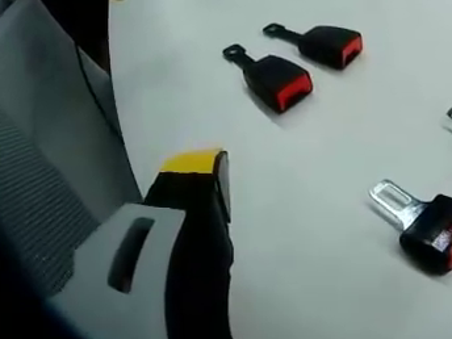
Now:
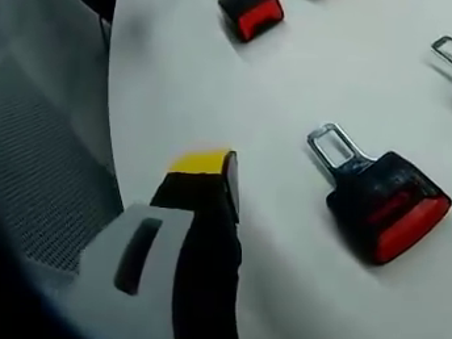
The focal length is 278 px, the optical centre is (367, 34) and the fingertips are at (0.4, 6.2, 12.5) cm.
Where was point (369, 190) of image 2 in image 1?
[432, 222]
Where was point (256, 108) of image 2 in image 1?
[312, 172]
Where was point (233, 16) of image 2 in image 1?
[269, 90]
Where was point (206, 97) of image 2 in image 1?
[256, 165]
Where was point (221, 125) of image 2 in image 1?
[280, 189]
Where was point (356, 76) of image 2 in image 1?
[392, 141]
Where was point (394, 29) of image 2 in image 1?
[411, 100]
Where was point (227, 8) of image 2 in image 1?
[259, 81]
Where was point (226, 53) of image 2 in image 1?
[264, 122]
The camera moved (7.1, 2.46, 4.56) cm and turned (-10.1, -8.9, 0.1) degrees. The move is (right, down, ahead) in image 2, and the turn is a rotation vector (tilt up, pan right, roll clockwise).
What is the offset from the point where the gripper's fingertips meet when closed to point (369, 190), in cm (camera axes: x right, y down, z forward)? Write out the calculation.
Match in image 1: (432, 222)
Lens distortion: too large to triangulate
Depth ≈ 11.6 cm
Right of the camera ≈ 0.1 cm
Down from the camera ≈ 7.3 cm
From the fingertips = (right, down, depth) - fingertips = (0.1, 7.3, 11.6) - (0.4, 6.2, 12.5) = (-0.3, 1.1, -0.9) cm
Between the fingers? maybe
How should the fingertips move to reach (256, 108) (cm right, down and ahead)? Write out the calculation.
Match in image 1: (312, 172)
Lens distortion: noticeable, but triangulation still works here
With the camera's turn undone = (312, 172) rotated by (10.1, 8.9, -0.1) degrees = (358, 113)
Shift in x = 358 - 256 = 102 px
Pixels from centre = 358 - 367 = -9 px
Depth = (focal length × move right - pixels from centre × move ahead) / shift = (278 × 7.1 - (-9) × 4.56) / 102 = (1973.8 - (-41.04)) / 102 = 2014.84 / 102 = 19.8 cm
Right of the camera ≈ -8.5 cm
Down from the camera ≈ 5.7 cm
From the fingertips = (right, down, depth) - fingertips = (-8.5, 5.7, 19.8) - (0.4, 6.2, 12.5) = (-8.9, -0.5, 7.3) cm
Between the fingers? no
